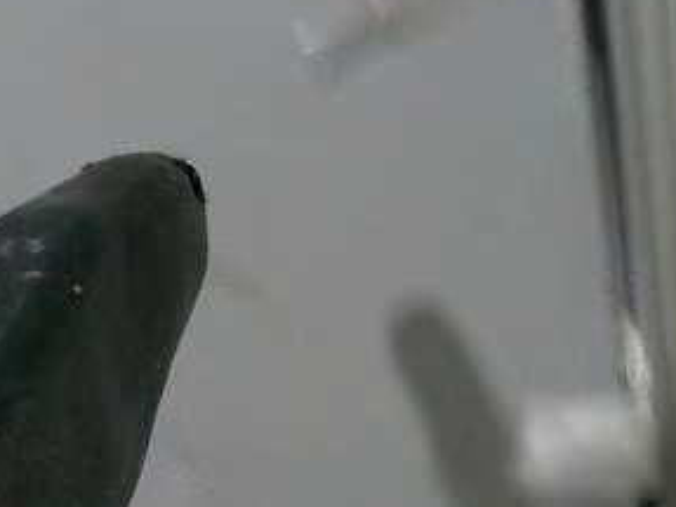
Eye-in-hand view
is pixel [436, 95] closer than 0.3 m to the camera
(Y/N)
Y
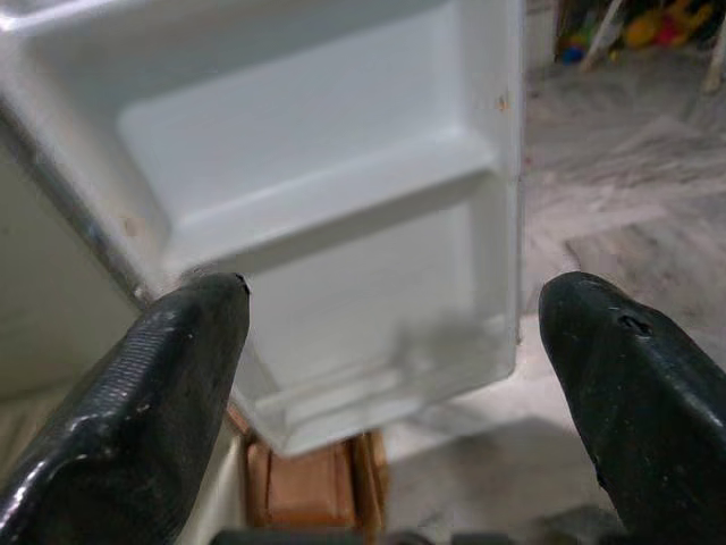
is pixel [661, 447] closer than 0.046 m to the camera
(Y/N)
N
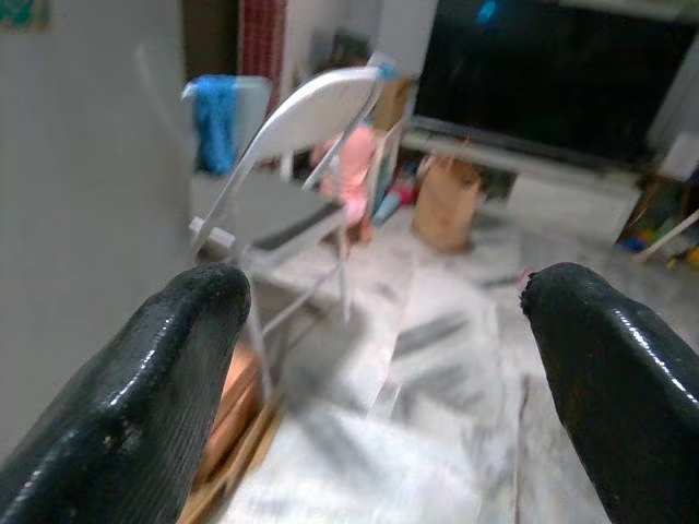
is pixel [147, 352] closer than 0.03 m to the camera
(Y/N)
N
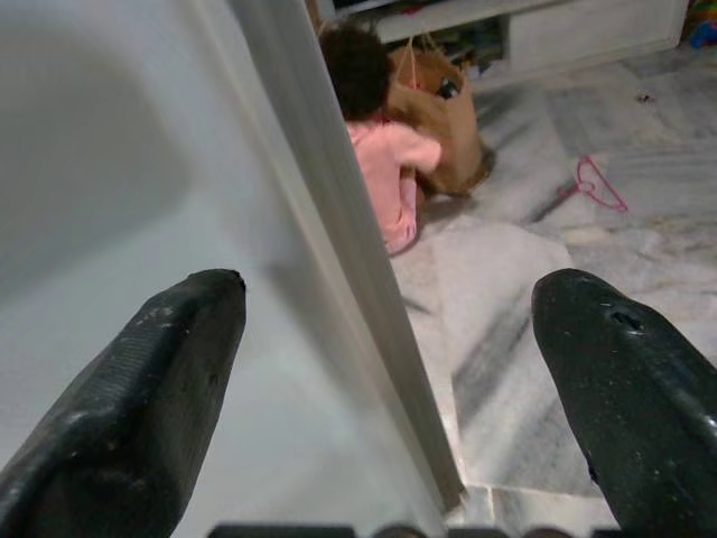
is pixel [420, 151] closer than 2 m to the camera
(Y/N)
Y
